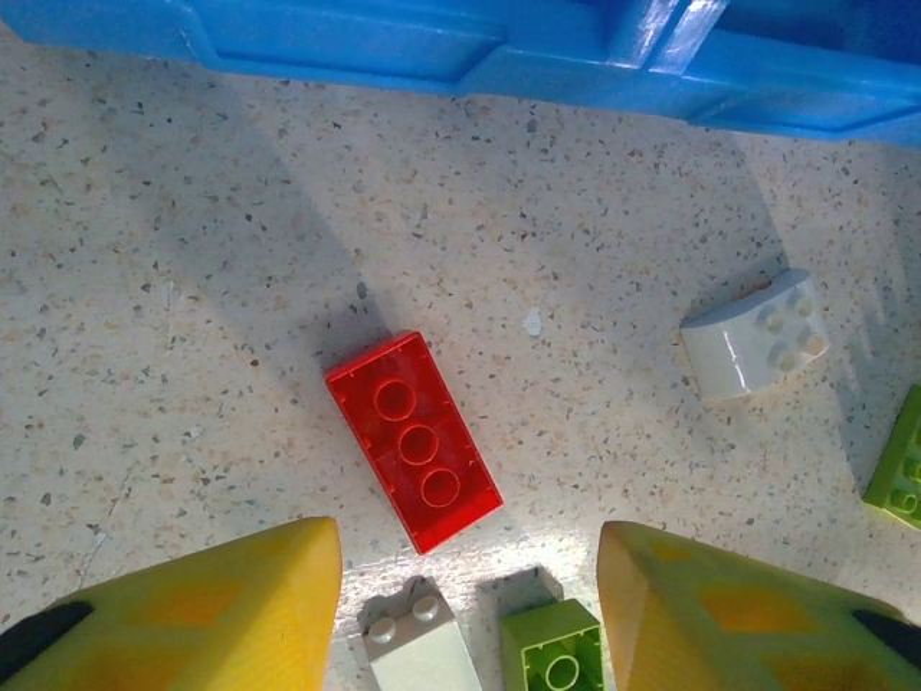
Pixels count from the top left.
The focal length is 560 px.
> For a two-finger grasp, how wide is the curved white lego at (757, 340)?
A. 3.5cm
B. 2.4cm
A
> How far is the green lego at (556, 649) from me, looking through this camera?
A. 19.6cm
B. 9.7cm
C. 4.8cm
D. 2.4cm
A
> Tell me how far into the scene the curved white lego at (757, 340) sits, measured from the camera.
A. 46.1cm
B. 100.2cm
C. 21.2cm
C
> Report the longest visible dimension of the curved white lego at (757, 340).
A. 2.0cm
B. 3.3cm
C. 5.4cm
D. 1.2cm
C
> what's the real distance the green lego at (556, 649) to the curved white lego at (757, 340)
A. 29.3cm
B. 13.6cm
B
